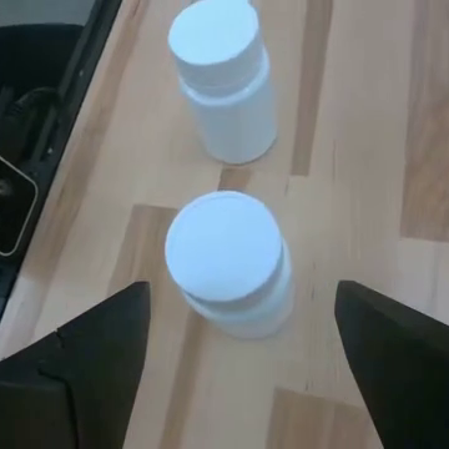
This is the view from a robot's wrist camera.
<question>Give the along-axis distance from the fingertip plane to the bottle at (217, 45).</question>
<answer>around 2.7 in</answer>
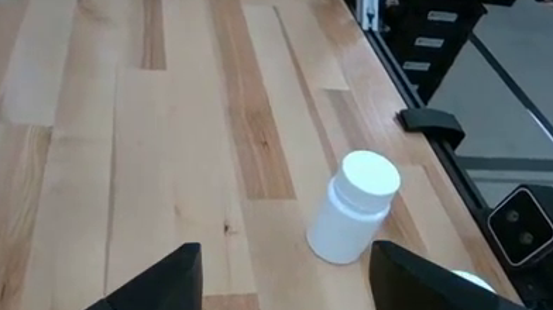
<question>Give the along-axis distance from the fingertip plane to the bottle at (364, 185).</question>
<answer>around 5.7 in</answer>
